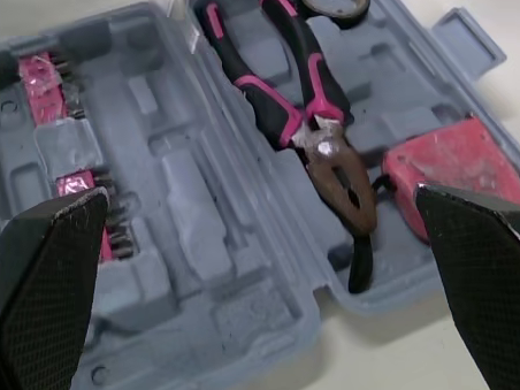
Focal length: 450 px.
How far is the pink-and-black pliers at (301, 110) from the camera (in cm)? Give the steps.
True size ≈ 4.7 cm
Opposite edges: (262, 131), (342, 90)
Size in pixels = √((342 - 262)² + (131 - 90)²) = 90 px
Depth = focal length · true size / size in pixels = 450 · 4.7 / 90 = 23.5 cm
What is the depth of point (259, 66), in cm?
24.9
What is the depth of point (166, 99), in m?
0.24
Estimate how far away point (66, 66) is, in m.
0.24
